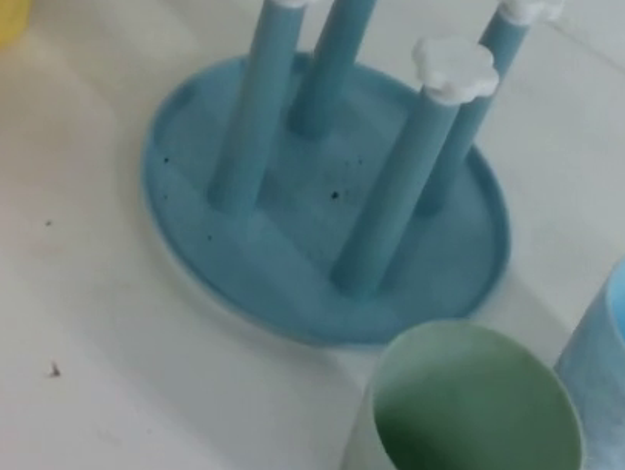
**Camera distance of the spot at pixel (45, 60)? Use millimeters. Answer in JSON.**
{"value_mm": 479}

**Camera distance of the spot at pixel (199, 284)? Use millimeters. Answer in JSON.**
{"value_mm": 417}

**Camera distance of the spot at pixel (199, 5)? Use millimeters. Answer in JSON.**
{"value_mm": 539}

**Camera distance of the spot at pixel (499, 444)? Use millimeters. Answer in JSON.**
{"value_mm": 352}

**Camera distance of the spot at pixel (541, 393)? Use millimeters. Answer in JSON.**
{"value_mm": 336}

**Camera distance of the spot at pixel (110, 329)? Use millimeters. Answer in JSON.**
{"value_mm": 394}

